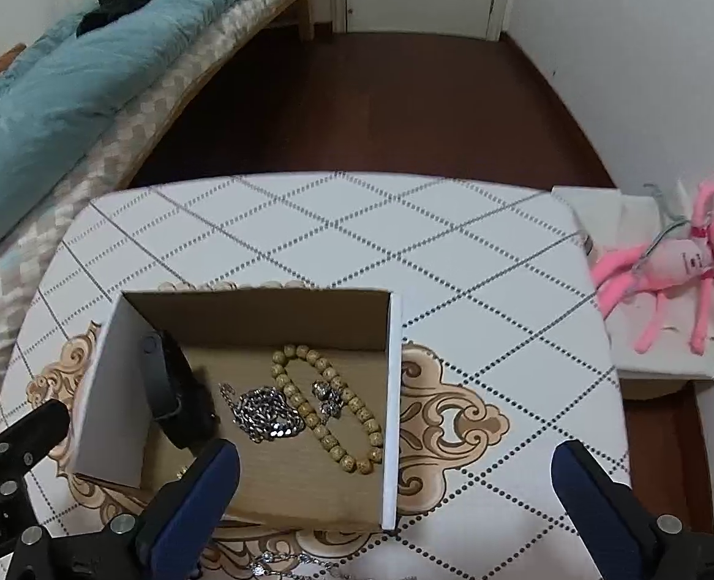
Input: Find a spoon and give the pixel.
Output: not in view
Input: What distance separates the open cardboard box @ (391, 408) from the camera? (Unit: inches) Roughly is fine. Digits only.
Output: 6
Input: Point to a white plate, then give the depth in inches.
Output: no white plate in this image
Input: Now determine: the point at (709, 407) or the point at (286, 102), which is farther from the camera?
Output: point at (286, 102)
